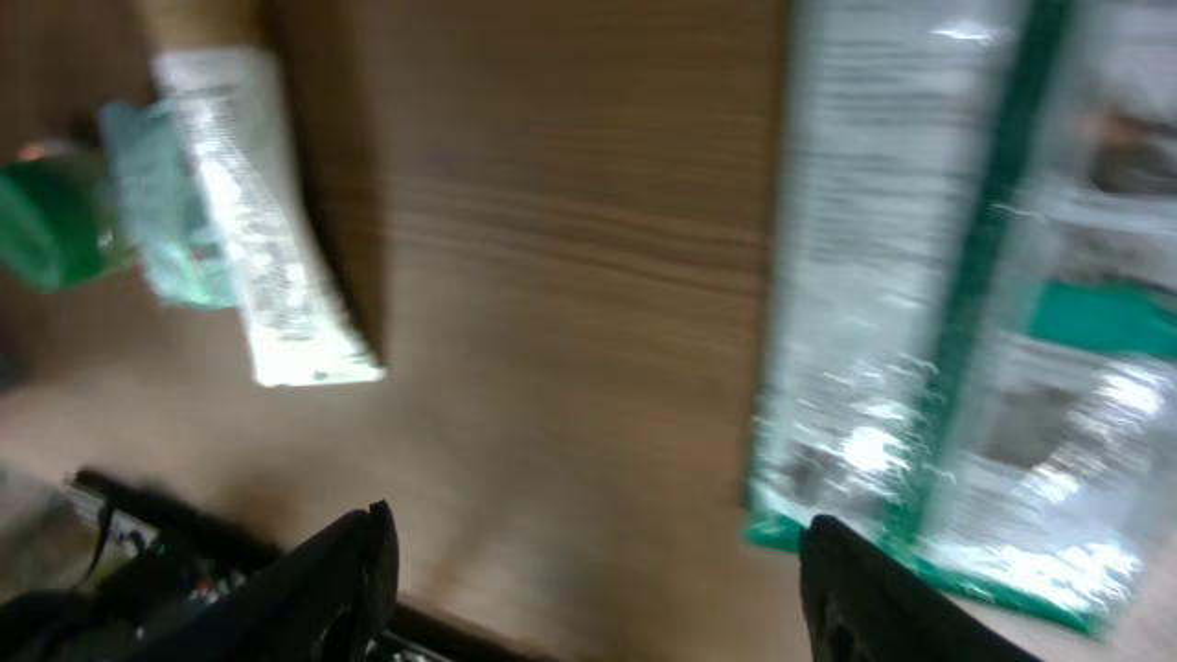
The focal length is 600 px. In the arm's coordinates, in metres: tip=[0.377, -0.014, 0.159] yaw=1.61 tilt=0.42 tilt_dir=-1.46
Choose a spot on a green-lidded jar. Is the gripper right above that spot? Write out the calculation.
Green-lidded jar: pixel (63, 247)
Going straight down, the gripper lands at: (761, 241)
Error right in the image ~ -0.336 m
Error up in the image ~ -0.025 m
Image right, in the arm's axes = (cos(yaw), sin(yaw)) = (cos(1.61), sin(1.61)) = (-0.039, 0.999)
Image up, in the arm's axes = (-sin(yaw), cos(yaw)) = (-0.999, -0.039)
Move = error right * image right + error up * image up = -0.336 * (-0.039, 0.999) + (-0.025) * (-0.999, -0.039) = (0.038, -0.335) m
Goal = tip + move = (0.377, -0.014) + (0.038, -0.335) = (0.415, -0.349) m
Length of the move = sqrt(0.038**2 + (-0.335)**2) = 0.337 m
Lined up (within 0.02 m)? 0.337 >= 0.02, so no
